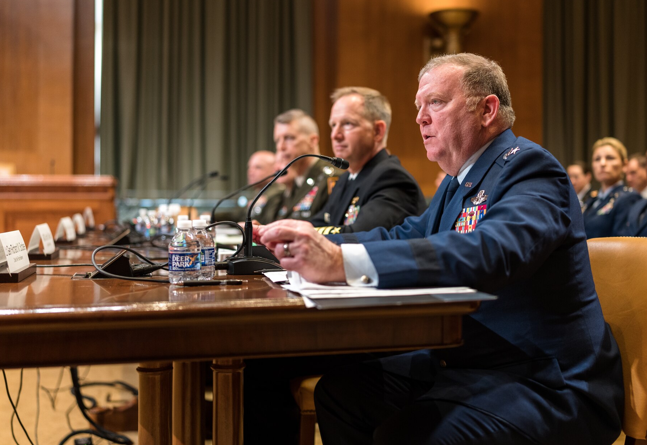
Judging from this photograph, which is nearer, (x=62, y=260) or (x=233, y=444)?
(x=233, y=444)

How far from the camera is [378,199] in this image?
247cm

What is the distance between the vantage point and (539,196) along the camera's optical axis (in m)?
1.17

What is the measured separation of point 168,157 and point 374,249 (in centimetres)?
594

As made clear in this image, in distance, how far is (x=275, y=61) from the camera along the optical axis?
22.4ft

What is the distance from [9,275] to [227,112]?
5.62 metres

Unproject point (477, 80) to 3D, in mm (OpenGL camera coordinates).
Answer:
(376, 346, -1499)

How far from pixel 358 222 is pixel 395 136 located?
14.4 feet

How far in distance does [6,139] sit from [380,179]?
16.8 feet

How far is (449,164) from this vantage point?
5.18ft

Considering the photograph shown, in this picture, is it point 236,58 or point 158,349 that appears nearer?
point 158,349

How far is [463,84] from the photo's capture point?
1.50 m

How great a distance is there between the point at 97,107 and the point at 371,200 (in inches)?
198

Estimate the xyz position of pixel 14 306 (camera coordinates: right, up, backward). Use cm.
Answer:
(-48, -13, -96)

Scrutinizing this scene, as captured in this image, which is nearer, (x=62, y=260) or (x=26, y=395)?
(x=62, y=260)

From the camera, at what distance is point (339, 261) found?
1093mm

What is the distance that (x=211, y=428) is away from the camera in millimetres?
2469

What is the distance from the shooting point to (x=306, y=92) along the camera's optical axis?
268 inches

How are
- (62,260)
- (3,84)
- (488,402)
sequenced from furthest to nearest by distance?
(3,84) → (62,260) → (488,402)

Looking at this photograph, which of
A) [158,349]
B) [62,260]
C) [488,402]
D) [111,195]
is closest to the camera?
[158,349]

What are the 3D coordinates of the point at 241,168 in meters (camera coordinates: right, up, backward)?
(-0.90, 0.60, -6.82)

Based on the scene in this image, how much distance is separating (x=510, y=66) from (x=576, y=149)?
1.52 meters

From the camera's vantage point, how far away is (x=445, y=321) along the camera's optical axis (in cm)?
105
